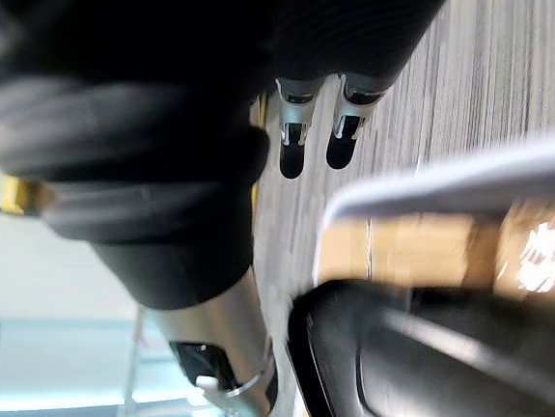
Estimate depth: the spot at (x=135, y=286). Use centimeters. 6.6 cm
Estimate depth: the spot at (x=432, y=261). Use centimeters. 17.4 cm
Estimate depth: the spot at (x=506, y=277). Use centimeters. 15.1 cm
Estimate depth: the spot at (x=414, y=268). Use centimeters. 18.2 cm
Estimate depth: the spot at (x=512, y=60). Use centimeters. 61.6 cm
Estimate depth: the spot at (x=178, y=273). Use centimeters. 6.3 cm
